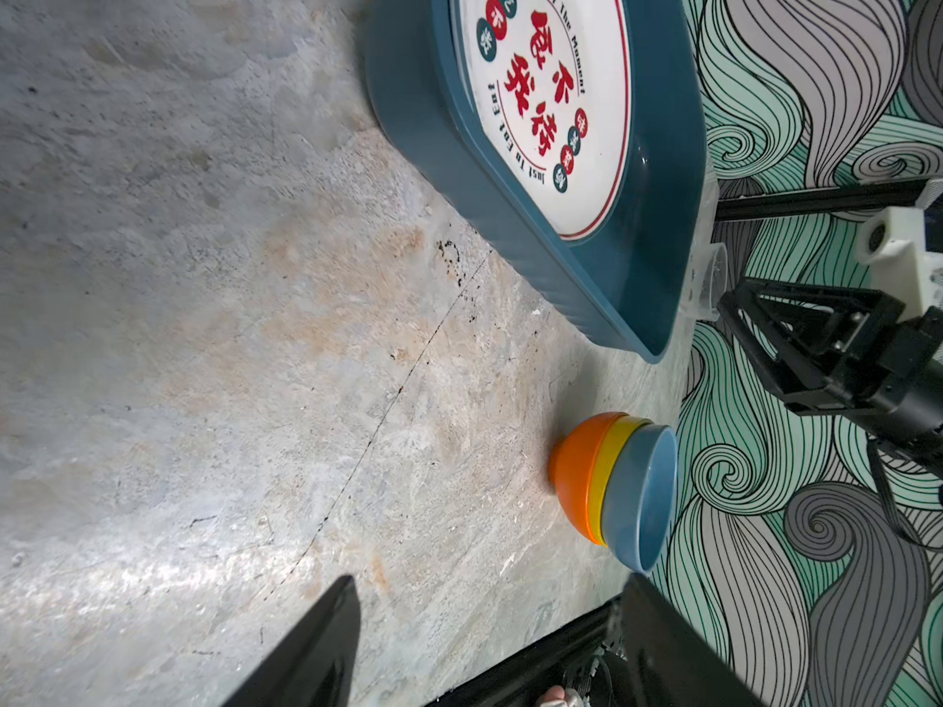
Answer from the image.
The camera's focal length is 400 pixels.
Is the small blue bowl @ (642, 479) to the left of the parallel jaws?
no
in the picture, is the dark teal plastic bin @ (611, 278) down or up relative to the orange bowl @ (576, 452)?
up
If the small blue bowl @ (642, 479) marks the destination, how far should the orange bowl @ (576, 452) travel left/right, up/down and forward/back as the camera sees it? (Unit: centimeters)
right by 4.1, down by 1.0 and back by 4.5
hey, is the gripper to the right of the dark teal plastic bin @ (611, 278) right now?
no
